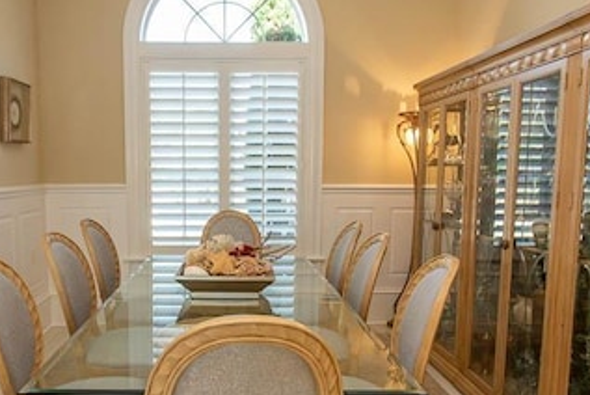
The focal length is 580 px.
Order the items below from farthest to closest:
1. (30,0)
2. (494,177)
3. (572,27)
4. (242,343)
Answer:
1. (30,0)
2. (494,177)
3. (572,27)
4. (242,343)

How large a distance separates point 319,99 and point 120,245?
202cm

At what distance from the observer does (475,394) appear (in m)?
3.25

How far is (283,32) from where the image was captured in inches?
191

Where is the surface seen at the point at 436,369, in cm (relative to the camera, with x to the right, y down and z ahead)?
(91, 114, 385)

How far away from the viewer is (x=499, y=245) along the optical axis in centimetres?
312

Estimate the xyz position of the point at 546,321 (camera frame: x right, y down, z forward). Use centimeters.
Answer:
(107, 54, 260)

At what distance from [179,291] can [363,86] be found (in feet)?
8.99

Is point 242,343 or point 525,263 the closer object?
point 242,343

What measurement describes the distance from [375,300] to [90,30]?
321 centimetres

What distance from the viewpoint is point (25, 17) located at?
4.32 metres

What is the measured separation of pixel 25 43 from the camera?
14.2ft

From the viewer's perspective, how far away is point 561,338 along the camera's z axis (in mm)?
2507

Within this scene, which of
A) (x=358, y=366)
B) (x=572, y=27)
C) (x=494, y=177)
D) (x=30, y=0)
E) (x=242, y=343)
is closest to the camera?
(x=242, y=343)

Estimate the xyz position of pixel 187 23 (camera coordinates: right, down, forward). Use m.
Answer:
(-0.89, -1.40, 4.79)

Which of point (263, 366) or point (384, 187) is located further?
point (384, 187)

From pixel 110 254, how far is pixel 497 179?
2.29m

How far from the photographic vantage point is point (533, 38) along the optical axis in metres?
2.80

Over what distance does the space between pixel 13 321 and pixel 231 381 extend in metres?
1.10

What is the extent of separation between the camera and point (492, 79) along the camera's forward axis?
3255 mm

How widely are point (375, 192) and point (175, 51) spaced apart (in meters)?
1.98

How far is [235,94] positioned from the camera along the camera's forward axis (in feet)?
15.7

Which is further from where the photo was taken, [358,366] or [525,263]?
[525,263]
